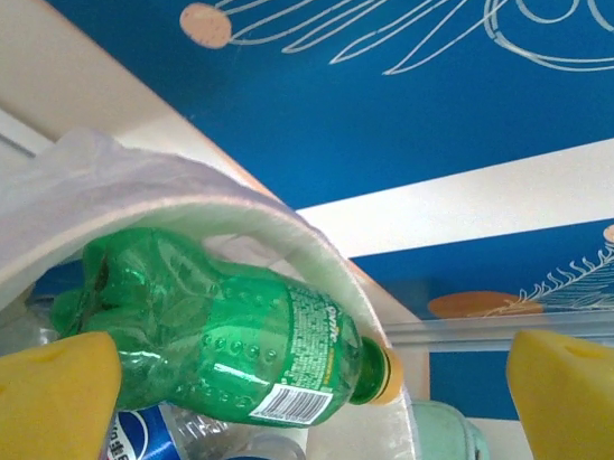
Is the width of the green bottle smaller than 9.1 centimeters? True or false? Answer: true
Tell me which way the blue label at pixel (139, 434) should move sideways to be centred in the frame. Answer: right
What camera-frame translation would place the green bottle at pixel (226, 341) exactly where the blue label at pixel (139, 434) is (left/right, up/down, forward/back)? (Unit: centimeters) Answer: 4.7 centimeters left / 5.7 centimeters down / 4.5 centimeters forward
